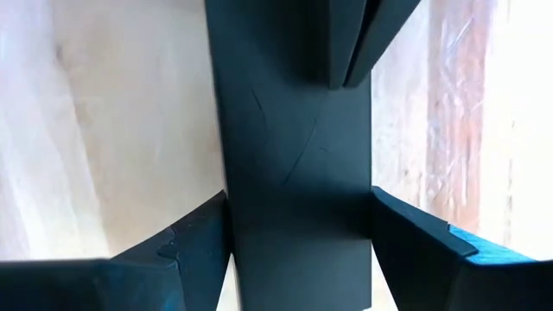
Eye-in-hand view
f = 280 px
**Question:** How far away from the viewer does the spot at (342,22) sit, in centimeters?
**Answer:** About 6.7 cm.

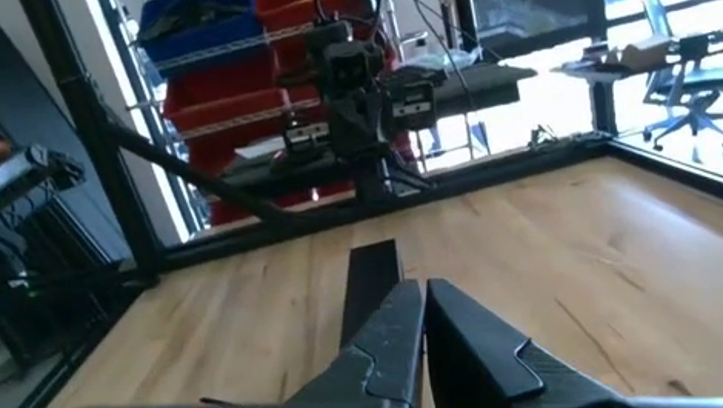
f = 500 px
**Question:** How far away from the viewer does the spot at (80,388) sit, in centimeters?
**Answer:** About 48.9 cm.

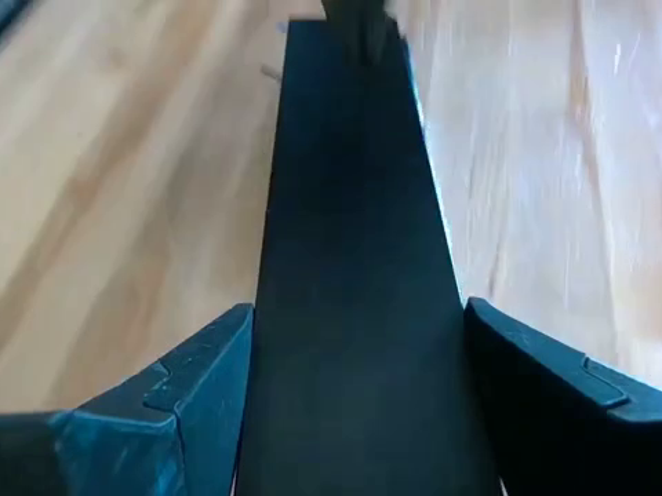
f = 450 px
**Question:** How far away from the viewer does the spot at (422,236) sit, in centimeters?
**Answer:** About 11.1 cm.

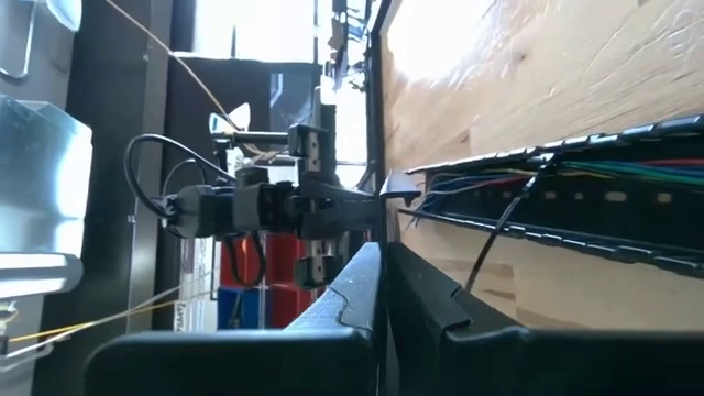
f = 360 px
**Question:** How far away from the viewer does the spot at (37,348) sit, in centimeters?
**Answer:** About 201.5 cm.

